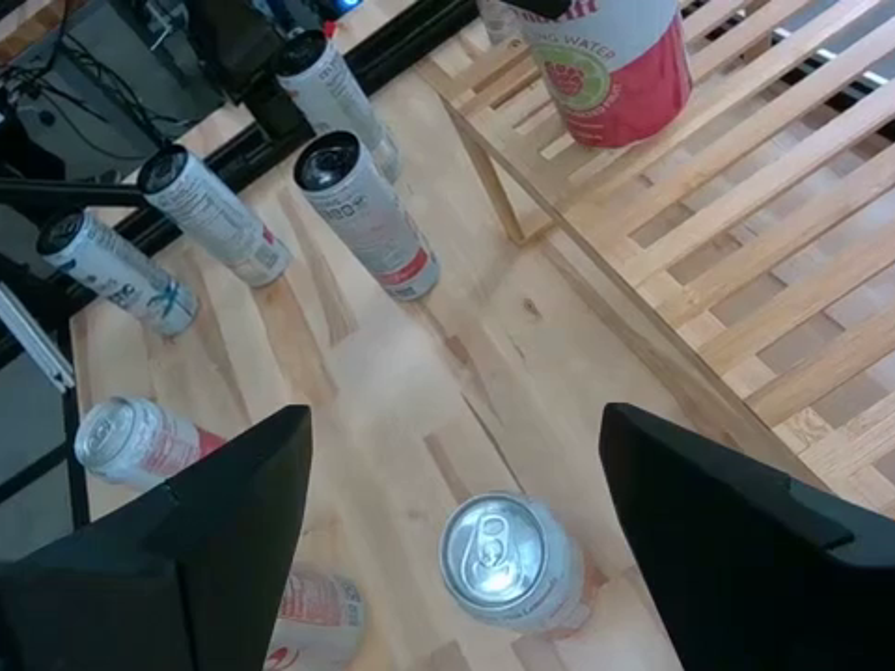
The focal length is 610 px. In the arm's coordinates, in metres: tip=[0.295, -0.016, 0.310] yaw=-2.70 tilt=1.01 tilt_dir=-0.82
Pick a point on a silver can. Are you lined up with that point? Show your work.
Silver can: at (513, 560)
Where the gripper would land if lowered vertically: (669, 633)
Error right in the image ≈ -0.053 m
Error up in the image ≈ 0.022 m
Image right, in the arm's axes = (cos(yaw), sin(yaw)) = (cos(-2.70), sin(-2.70)) = (-0.904, -0.427)
Image up, in the arm's axes = (-sin(yaw), cos(yaw)) = (0.427, -0.904)
Move = error right · image right + error up · image up = -0.053 · (-0.904, -0.427) + 0.022 · (0.427, -0.904) = (0.057, 0.003) m
Target = tip + move = (0.295, -0.016) + (0.057, 0.003) = (0.352, -0.013) m
Distance to move = √(0.057² + 0.003²) = 0.057 m
Lined up (within 0.02 m)? 0.057 ≥ 0.02, so no
